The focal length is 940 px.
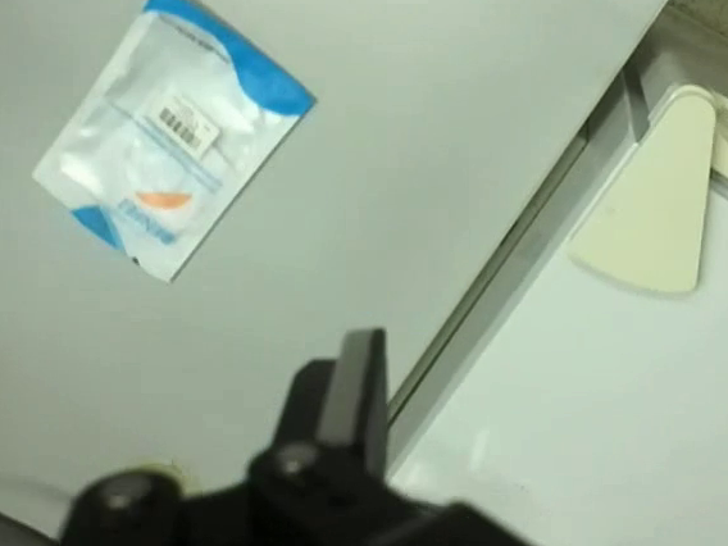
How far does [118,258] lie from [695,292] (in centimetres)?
46.0

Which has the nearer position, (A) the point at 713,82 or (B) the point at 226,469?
(A) the point at 713,82

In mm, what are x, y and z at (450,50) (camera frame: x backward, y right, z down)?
(-655, 61, -156)

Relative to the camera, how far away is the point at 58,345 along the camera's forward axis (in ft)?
2.694

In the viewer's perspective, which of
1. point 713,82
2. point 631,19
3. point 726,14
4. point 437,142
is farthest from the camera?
point 726,14

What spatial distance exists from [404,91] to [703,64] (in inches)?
8.35

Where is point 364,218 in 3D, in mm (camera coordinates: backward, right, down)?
(-714, 2, -41)

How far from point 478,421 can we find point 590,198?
0.159 meters

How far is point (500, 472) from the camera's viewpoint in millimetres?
595

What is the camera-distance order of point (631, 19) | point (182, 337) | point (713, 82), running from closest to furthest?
point (713, 82)
point (631, 19)
point (182, 337)

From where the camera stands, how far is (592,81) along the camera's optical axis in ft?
2.094

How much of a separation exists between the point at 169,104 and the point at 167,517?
0.643m

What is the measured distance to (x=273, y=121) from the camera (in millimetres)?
703

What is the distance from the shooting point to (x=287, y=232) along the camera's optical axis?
733 mm

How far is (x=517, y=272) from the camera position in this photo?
0.660 meters

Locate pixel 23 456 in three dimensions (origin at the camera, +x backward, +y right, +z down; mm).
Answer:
(-870, -296, 162)

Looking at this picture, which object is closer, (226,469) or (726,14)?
(226,469)

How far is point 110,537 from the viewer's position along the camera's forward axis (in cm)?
10.3

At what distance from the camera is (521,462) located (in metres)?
0.589

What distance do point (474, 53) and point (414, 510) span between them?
0.580 metres

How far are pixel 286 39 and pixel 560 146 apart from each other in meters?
0.211

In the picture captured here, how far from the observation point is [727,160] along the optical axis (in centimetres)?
50.3

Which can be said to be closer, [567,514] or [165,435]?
[567,514]
